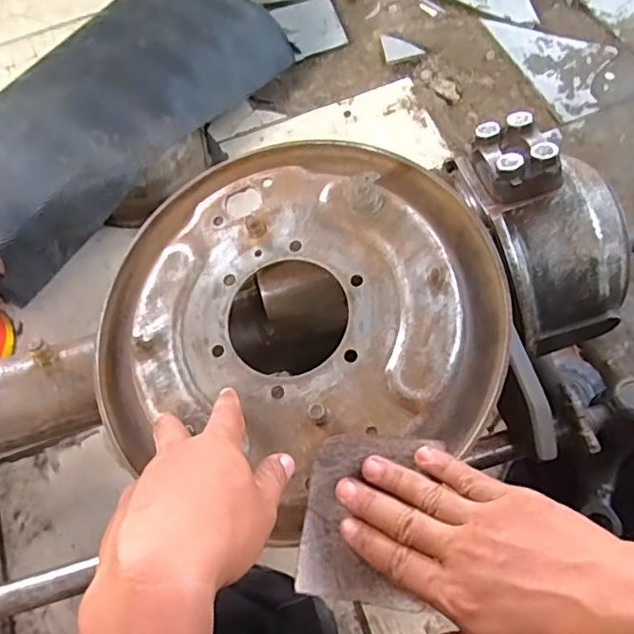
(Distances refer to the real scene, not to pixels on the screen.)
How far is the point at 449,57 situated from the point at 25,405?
869mm

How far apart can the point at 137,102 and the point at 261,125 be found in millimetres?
215

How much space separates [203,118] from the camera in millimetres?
826

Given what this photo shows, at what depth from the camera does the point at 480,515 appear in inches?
11.92

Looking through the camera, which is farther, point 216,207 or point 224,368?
point 216,207

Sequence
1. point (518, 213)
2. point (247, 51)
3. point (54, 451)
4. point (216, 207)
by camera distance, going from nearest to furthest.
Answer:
point (518, 213)
point (216, 207)
point (54, 451)
point (247, 51)

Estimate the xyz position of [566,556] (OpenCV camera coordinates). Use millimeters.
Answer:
(118, 114, 265)

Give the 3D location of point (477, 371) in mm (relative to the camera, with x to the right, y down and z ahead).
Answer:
(108, 36, 376)

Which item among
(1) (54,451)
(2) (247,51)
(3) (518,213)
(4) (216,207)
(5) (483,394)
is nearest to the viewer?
(5) (483,394)

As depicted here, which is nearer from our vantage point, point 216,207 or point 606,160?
point 216,207

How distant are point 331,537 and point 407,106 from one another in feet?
2.497

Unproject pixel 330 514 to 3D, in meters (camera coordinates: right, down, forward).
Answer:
(0.009, 0.124, 0.352)

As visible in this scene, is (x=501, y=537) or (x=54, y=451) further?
(x=54, y=451)

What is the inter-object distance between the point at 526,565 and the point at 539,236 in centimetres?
23.6

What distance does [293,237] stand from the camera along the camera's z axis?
0.427 m

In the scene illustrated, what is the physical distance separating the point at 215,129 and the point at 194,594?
0.815 m

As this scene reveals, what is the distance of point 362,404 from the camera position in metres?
0.374

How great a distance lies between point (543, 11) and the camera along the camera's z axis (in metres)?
0.975

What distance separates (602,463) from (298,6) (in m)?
0.919

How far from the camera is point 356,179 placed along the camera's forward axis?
0.407 meters

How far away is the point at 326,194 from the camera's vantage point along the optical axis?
43.2 centimetres

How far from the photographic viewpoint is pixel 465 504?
0.314 m

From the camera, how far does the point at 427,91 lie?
0.927m
